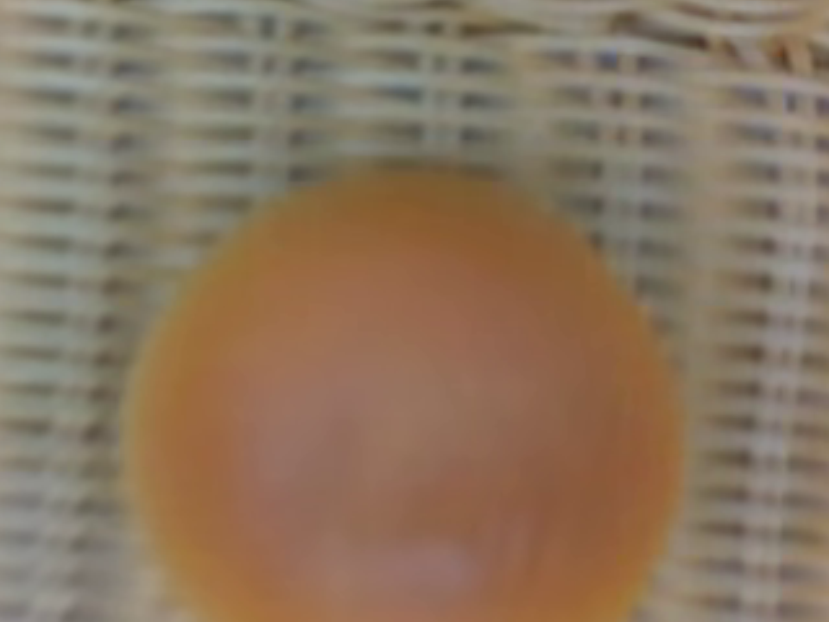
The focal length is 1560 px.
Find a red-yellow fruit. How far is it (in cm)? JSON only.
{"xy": [402, 439], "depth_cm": 17.3}
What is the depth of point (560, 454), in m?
0.176
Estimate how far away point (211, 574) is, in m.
0.189
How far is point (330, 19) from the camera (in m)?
0.218
